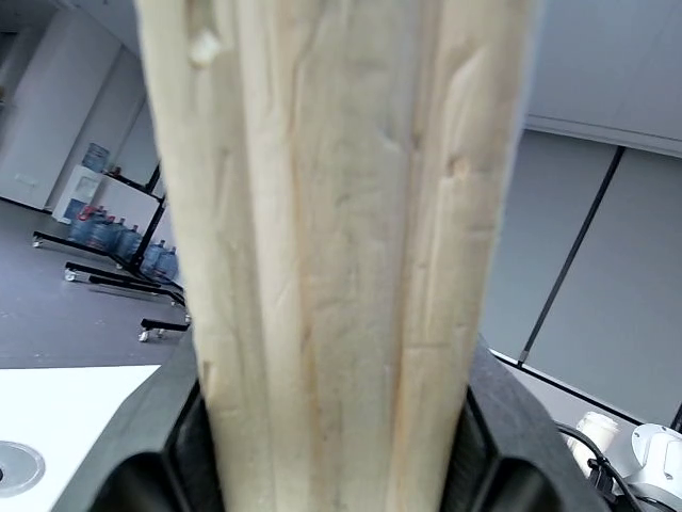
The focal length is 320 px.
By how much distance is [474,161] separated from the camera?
4.5 centimetres

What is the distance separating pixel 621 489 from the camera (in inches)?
7.96

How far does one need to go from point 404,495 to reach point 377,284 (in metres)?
0.046

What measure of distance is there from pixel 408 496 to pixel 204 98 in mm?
78

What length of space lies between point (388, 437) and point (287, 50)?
64mm

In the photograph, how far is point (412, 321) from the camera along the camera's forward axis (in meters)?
0.054

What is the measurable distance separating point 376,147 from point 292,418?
49mm

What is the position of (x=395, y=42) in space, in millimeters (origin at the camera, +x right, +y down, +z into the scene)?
(7, -30, 40)

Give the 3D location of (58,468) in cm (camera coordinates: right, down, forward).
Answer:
(-21.9, 14.7, 24.8)

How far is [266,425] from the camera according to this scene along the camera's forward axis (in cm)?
6.1

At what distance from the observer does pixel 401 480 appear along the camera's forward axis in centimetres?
6.4

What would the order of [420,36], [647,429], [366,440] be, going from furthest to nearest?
[647,429] → [366,440] → [420,36]

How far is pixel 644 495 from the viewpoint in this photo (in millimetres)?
209

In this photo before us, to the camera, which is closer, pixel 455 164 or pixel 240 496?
pixel 455 164

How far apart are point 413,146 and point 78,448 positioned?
1.199 ft

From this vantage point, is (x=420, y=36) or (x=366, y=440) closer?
(x=420, y=36)

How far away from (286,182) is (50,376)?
17.37 inches

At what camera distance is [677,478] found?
0.686 feet

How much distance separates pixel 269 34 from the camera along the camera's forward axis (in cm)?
4.0

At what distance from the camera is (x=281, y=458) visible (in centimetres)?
6.3

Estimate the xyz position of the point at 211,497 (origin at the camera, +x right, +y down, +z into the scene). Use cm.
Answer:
(-2.5, 4.3, 6.3)

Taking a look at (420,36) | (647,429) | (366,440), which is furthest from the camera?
(647,429)

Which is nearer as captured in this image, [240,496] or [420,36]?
[420,36]
